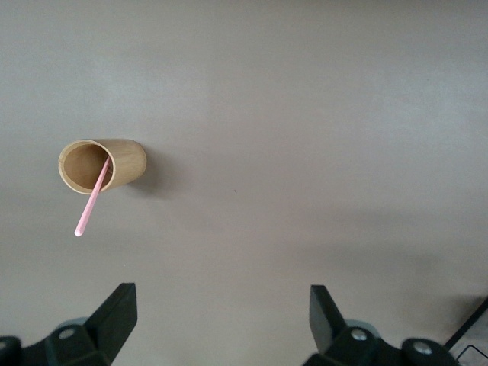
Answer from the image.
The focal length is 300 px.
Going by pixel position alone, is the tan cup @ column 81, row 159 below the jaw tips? no
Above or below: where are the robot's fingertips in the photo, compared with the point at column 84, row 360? above
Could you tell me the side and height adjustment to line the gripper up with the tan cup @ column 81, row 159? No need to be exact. 246 mm to the left and 63 mm up
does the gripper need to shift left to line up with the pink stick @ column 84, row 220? yes
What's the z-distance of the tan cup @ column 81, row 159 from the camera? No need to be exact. 465 mm
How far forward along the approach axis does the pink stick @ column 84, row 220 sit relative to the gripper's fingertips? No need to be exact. 204 mm
